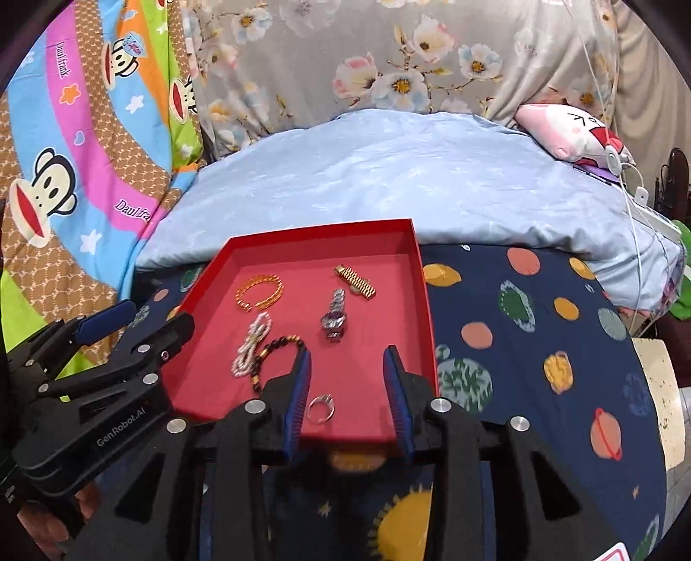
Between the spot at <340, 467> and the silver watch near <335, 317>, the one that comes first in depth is the spot at <340, 467>.
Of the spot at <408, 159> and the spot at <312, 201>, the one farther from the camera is the spot at <408, 159>.
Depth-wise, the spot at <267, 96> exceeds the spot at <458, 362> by 24.3 inches.
